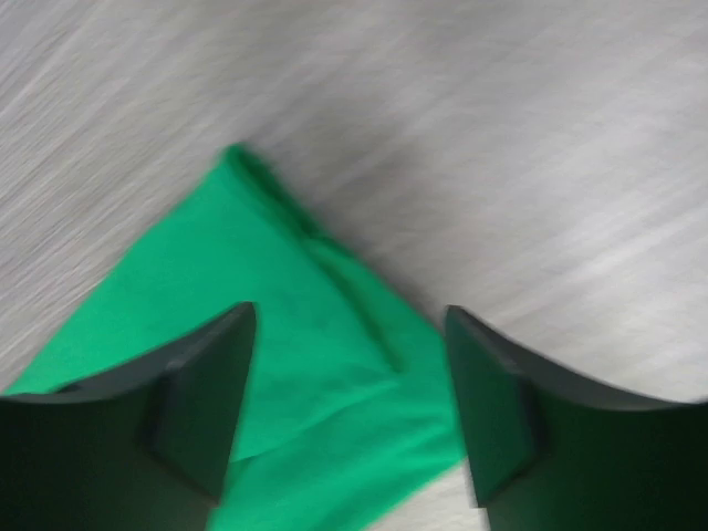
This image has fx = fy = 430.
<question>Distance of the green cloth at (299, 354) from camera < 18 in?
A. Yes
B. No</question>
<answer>A</answer>
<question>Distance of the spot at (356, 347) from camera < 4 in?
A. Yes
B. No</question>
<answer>B</answer>
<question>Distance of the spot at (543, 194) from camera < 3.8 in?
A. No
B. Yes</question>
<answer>A</answer>
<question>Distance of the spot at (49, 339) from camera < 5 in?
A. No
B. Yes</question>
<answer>A</answer>
